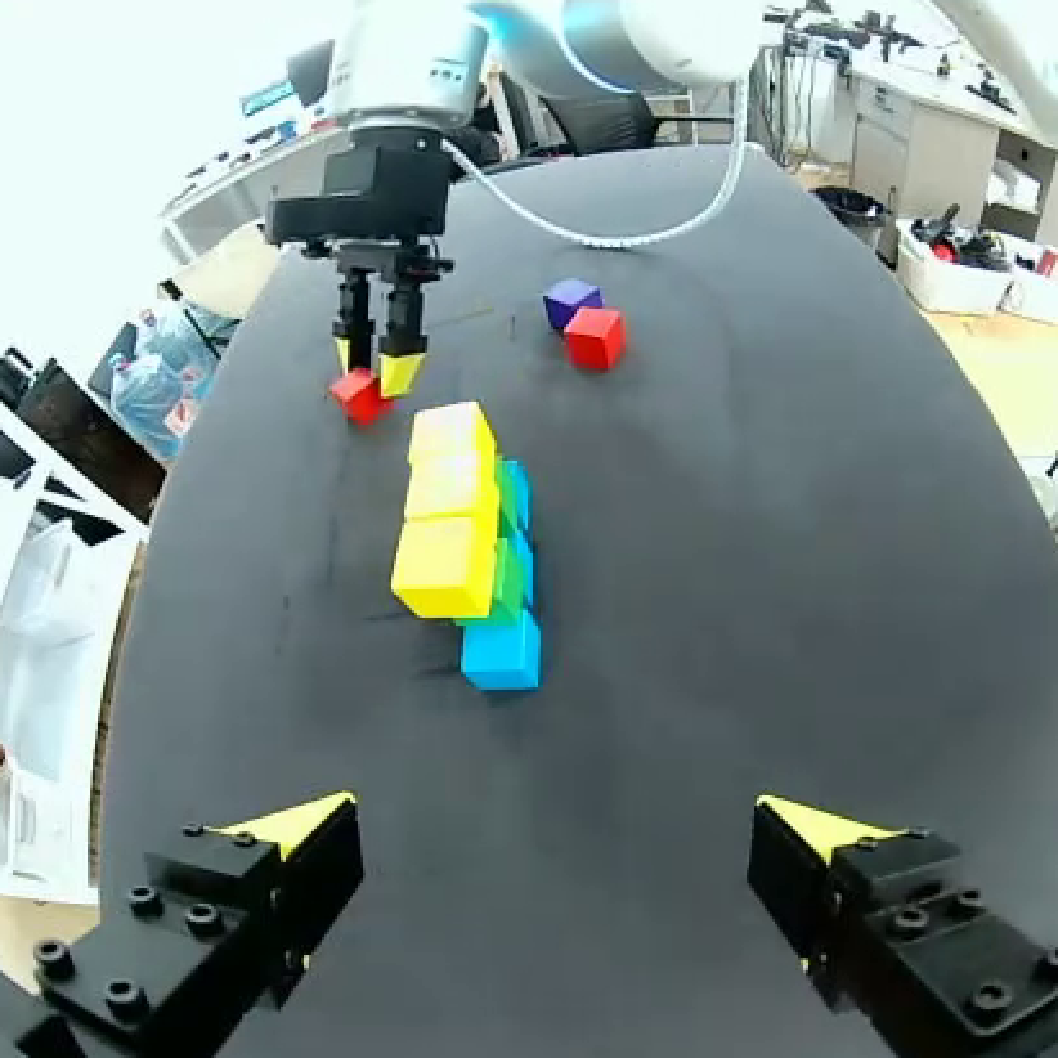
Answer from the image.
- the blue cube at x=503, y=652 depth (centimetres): 24.1
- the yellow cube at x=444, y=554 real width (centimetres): 3.9
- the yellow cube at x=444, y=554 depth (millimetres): 199
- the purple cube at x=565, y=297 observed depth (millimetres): 344
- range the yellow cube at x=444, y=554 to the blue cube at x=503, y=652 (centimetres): 6.1
